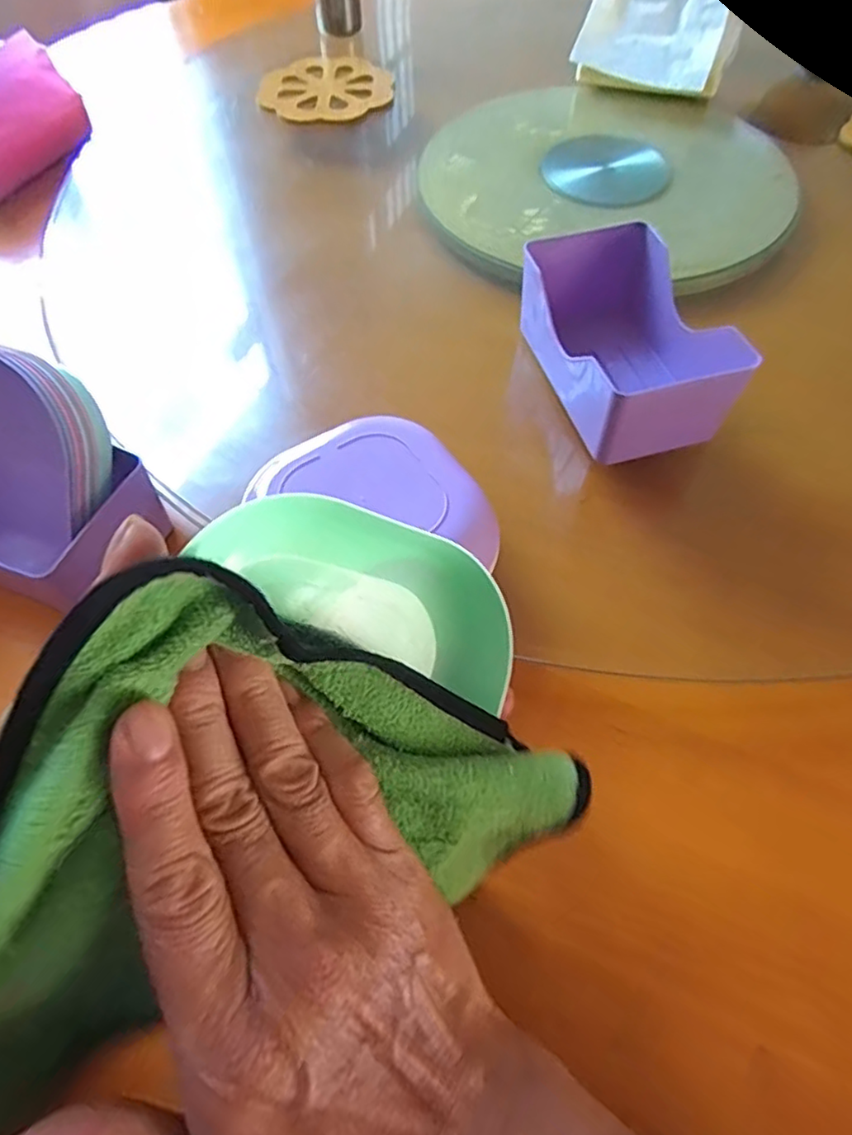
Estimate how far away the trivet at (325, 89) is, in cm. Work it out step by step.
Edges: (257, 93), (394, 90)
Real span ≈ 14.2 cm
Apparent span = √((394 − 257)² + (93 − 90)²) = 137 px
Focal length ≈ 630 px
Distance = focal length × real span ÷ apparent span = 630 × 14.2 ÷ 137 = 65.3 cm
